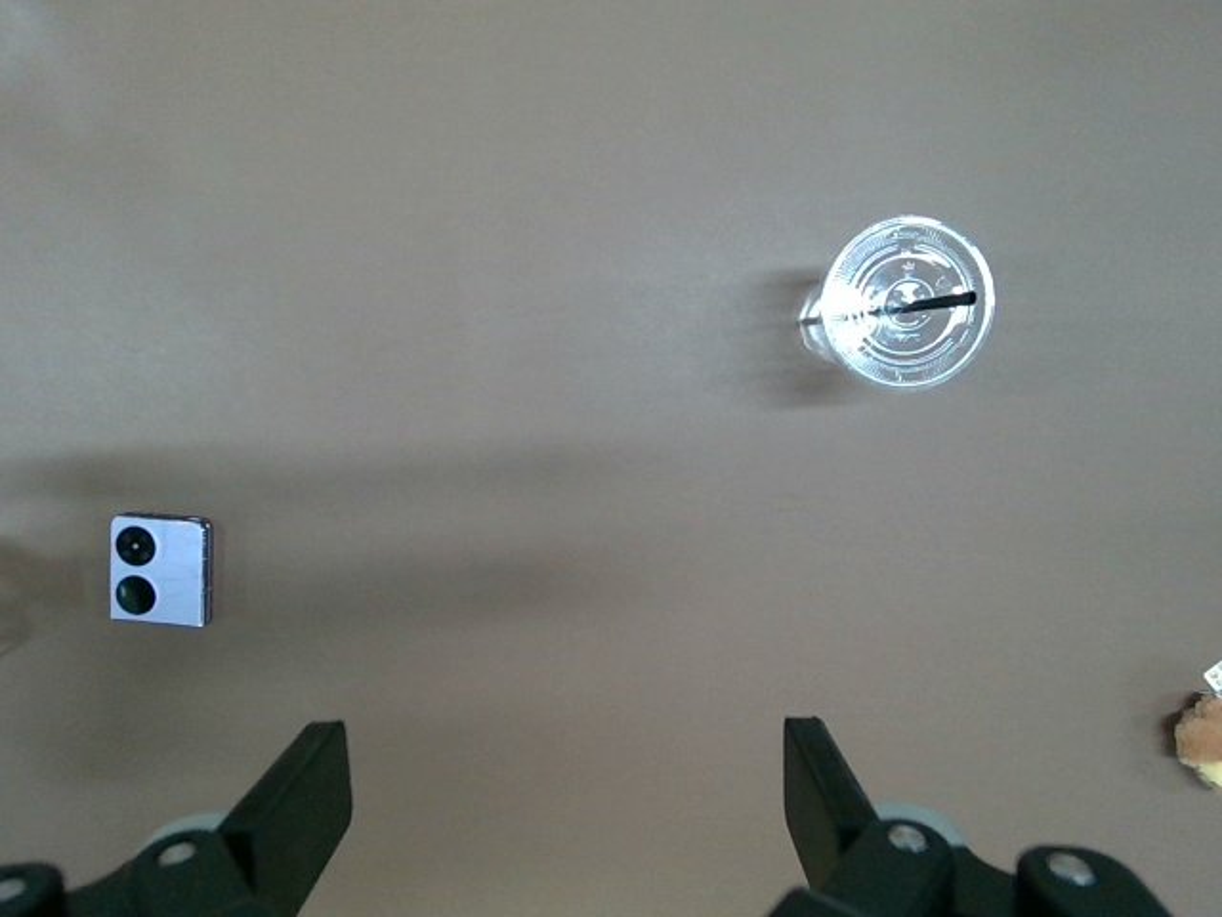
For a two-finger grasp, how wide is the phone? Close to 3.2 inches.
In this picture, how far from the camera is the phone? Depth: 22.5 inches.
